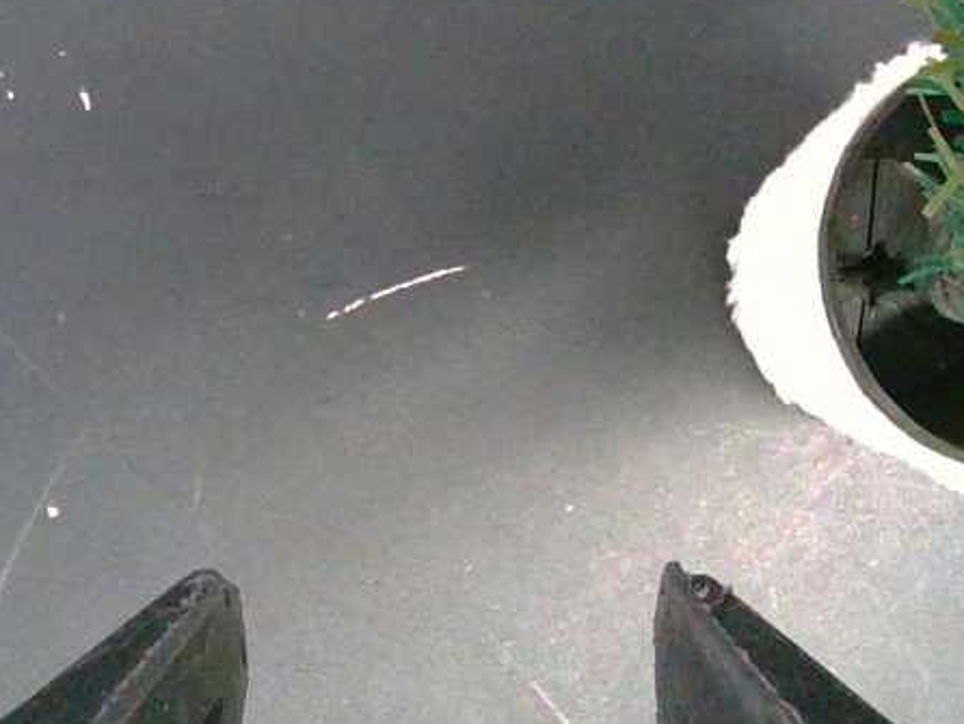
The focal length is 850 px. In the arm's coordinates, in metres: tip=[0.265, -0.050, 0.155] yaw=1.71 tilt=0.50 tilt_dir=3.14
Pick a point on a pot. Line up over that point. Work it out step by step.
Pot: pixel (790, 318)
Where the gripper would land: (419, 464)
Offset right in the picture ≈ 0.087 m
Offset up in the picture ≈ 0.039 m
Picture right, in the arm's axes = (cos(yaw), sin(yaw)) = (cos(1.71), sin(1.71)) = (-0.139, 0.990)
Picture up, in the arm's axes = (-sin(yaw), cos(yaw)) = (-0.990, -0.139)
Move = offset right × picture right + offset up × picture up = 0.087 × (-0.139, 0.990) + 0.039 × (-0.990, -0.139) = (-0.051, 0.081) m
Target = tip + move = (0.265, -0.050) + (-0.051, 0.081) = (0.214, 0.031) m
Distance to move = √((-0.051)² + 0.081²) = 0.096 m
Lined up already (within 0.02 m)? 0.096 ≥ 0.02, so no
